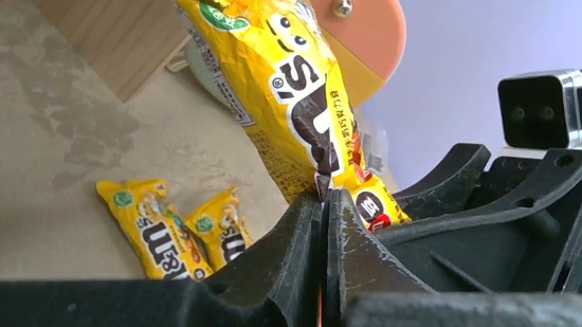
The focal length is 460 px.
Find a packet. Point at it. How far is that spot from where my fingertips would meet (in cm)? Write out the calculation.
Where the fingertips would meet: pixel (325, 202), depth: about 14.8 cm
Packet: pixel (251, 20), depth: about 12.5 cm
Ahead = object depth - fingertip depth = 12.5 - 14.8 = -2.3 cm
Right of the fingertips: about -1.9 cm
Down from the fingertips: about -5.4 cm
Total distance = sqrt(ahead^2 + right^2 + down^2) = sqrt((-2.3)^2 + (-1.9)^2 + (-5.4)^2) = 6.2 cm
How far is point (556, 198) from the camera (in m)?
0.182
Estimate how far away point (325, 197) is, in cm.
13.3
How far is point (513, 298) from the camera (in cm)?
3.3
